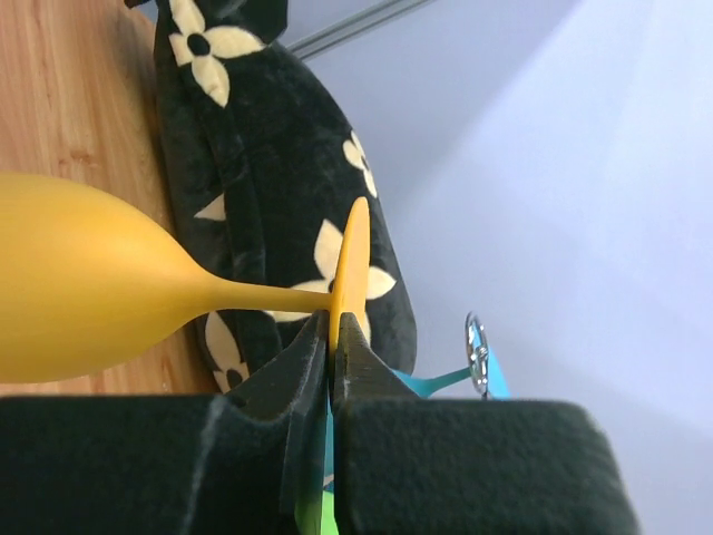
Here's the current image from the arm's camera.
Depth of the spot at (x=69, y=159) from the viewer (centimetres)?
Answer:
roughly 45.0 cm
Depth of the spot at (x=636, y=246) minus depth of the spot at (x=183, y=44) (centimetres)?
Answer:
roughly 16.2 cm
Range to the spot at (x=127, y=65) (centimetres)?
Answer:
roughly 60.1 cm
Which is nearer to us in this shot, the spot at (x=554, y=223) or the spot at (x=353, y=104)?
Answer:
the spot at (x=554, y=223)
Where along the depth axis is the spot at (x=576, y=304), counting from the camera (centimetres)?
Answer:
roughly 69.7 cm
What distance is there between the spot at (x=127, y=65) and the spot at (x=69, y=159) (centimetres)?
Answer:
roughly 22.8 cm
